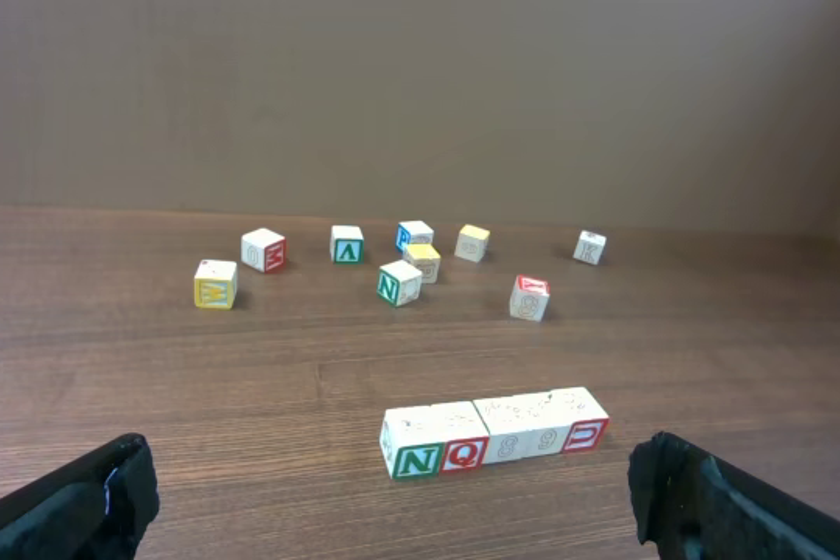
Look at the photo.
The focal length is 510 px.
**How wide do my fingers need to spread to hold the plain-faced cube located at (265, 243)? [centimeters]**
4.1 cm

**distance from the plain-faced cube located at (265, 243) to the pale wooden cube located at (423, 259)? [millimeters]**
153 mm

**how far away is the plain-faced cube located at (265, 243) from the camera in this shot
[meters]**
0.479 m

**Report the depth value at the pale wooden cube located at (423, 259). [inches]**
19.7 in

